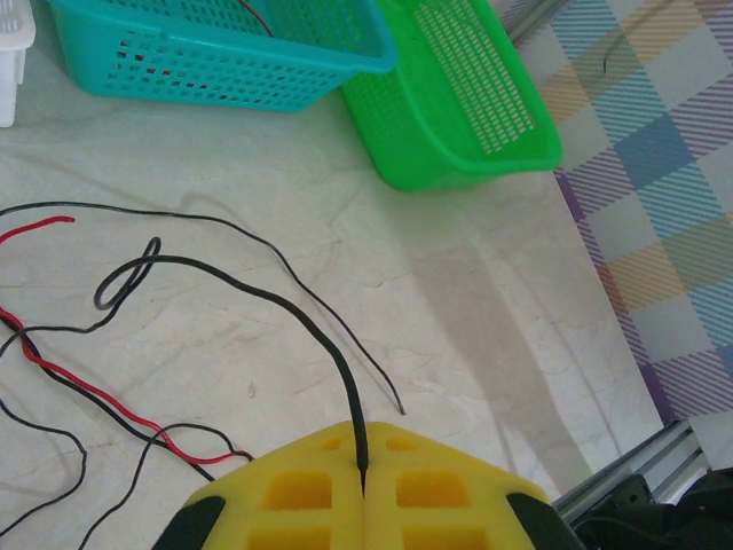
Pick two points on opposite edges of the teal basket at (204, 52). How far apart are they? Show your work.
Actual size ≈ 23.9 cm
Opposite edges: (64, 55), (395, 55)
Apparent size = 395 - 64 = 331 px
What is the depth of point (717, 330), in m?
0.64
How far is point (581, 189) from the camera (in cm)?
78.5
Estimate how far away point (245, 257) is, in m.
0.34
